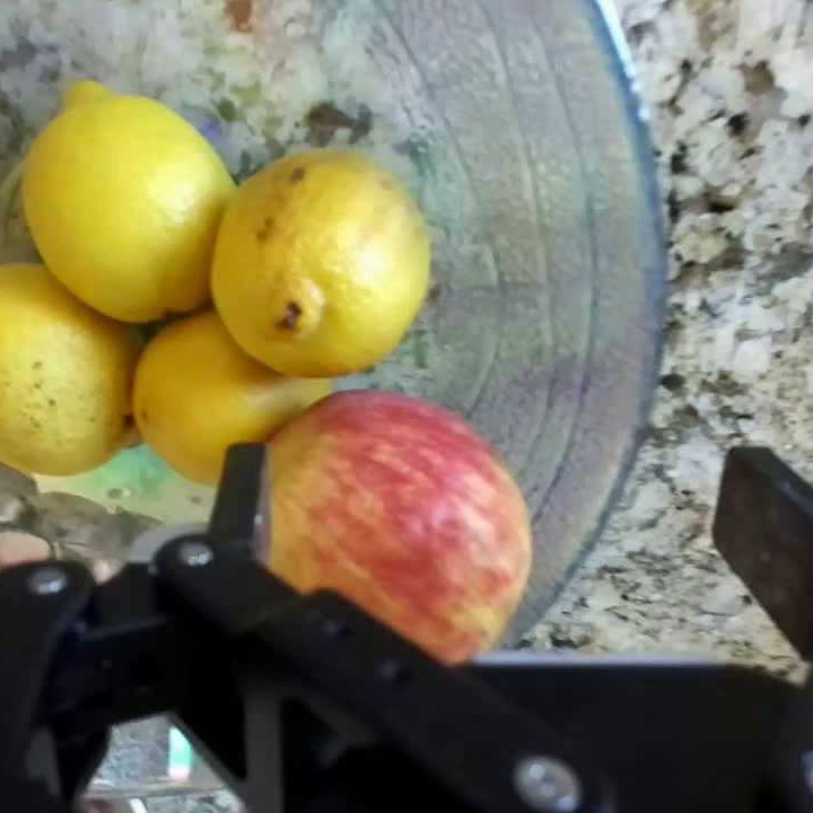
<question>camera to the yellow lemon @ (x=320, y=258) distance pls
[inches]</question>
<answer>7.7 in</answer>
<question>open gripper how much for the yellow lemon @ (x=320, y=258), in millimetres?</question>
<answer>55 mm</answer>
